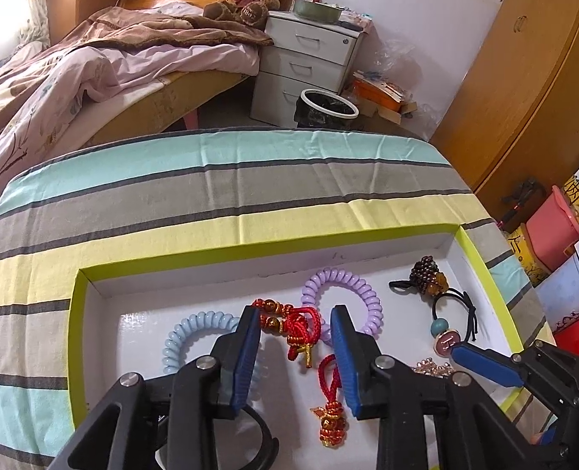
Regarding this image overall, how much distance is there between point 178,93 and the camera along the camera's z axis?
68.2 centimetres

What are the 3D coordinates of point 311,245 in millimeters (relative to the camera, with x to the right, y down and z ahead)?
(13, 6, 153)

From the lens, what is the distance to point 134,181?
0.187 meters

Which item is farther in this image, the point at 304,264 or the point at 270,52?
the point at 270,52

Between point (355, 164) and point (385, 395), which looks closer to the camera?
point (385, 395)

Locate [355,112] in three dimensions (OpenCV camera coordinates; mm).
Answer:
(266, -507, 964)

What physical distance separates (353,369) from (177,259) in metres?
0.100

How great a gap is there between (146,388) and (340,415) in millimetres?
98

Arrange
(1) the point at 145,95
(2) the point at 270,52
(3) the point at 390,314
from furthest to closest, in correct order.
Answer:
1. (2) the point at 270,52
2. (1) the point at 145,95
3. (3) the point at 390,314

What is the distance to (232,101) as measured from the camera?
126.9 cm

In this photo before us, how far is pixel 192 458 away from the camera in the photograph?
0.132ft

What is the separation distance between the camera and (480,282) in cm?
17.2

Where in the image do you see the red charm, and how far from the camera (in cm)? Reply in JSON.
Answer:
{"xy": [300, 325], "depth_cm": 12.8}

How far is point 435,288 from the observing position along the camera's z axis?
162 millimetres

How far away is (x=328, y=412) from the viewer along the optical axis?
0.348 ft

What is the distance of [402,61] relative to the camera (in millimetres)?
1119

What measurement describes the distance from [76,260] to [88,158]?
4.50 inches

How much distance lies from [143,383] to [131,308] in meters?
0.079
